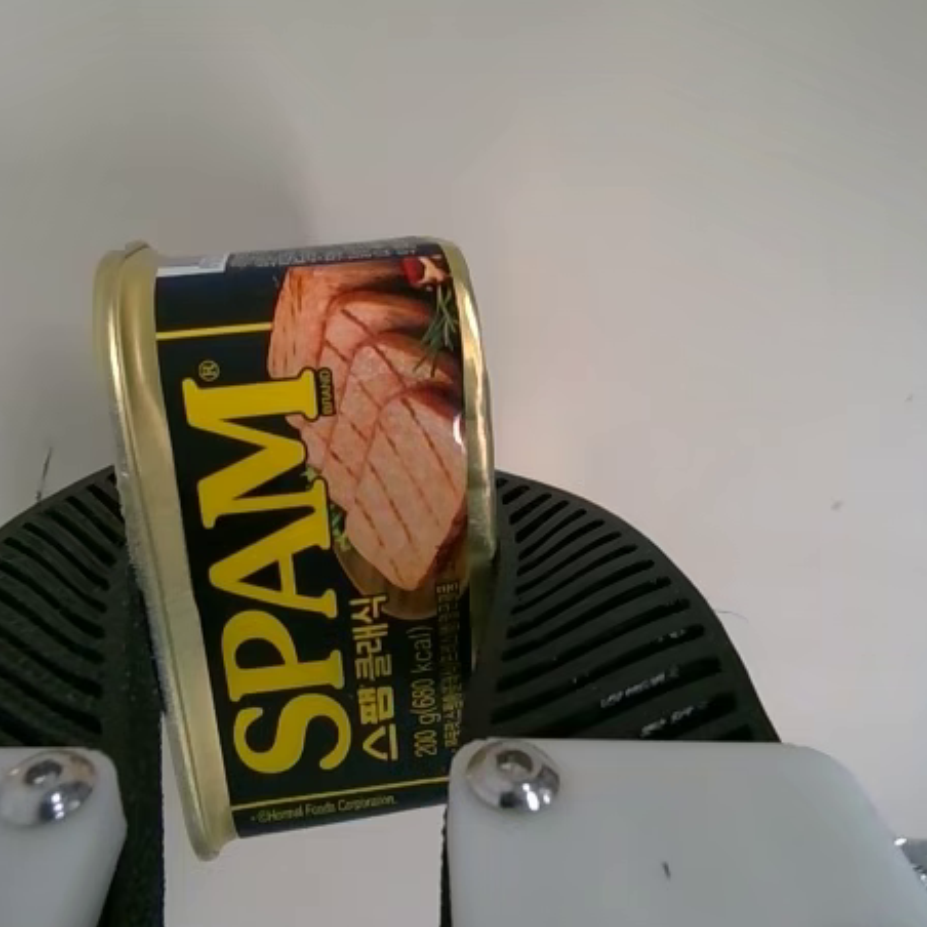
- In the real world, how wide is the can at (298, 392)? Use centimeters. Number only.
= 4.8
